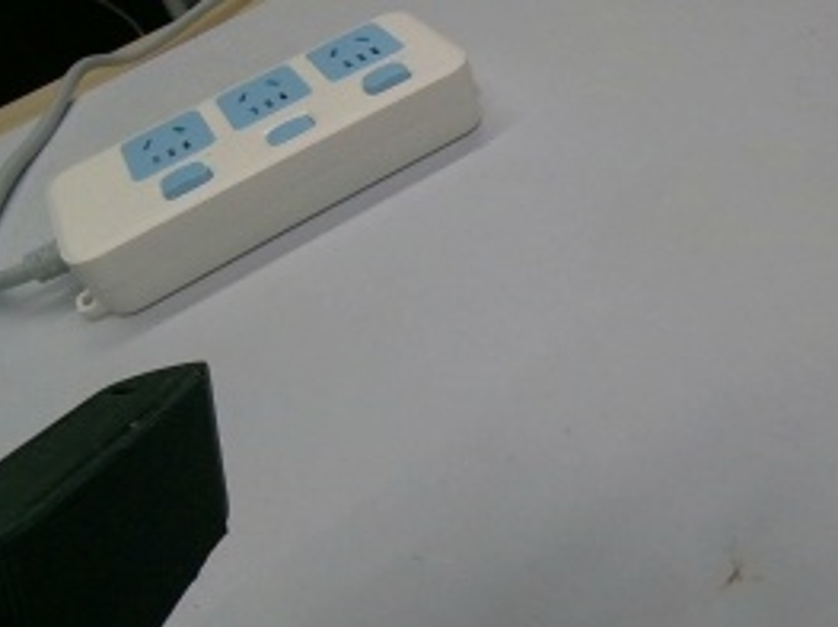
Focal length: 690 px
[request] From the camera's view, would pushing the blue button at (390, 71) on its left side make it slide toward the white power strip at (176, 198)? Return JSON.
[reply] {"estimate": "no"}
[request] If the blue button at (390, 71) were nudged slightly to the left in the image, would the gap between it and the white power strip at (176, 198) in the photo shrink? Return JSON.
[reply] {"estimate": "yes"}
